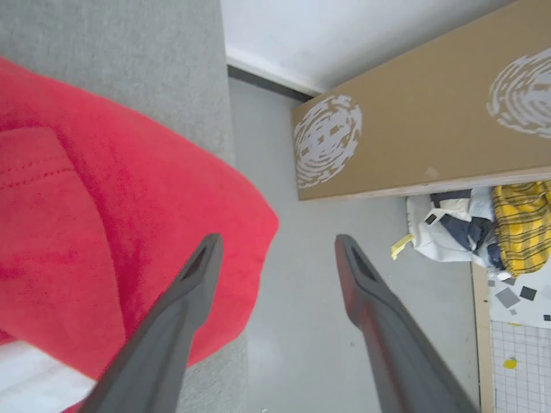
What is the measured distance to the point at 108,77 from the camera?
0.149 m

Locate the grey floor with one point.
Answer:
[264, 167]

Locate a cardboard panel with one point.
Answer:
[459, 115]

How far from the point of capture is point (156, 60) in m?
0.167

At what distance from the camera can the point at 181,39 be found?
0.593ft

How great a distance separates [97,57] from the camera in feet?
0.478

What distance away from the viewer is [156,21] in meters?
0.170

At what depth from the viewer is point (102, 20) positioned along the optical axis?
0.149 metres
